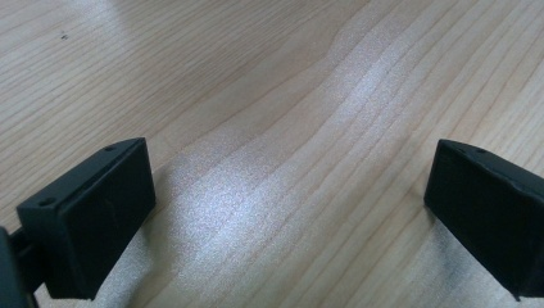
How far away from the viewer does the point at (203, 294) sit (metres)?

about 0.088 m

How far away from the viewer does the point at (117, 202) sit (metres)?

about 0.065 m

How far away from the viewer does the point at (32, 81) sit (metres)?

about 0.116 m

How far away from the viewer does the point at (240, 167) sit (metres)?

about 0.103 m

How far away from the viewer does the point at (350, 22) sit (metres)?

about 0.130 m

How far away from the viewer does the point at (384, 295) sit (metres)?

about 0.088 m

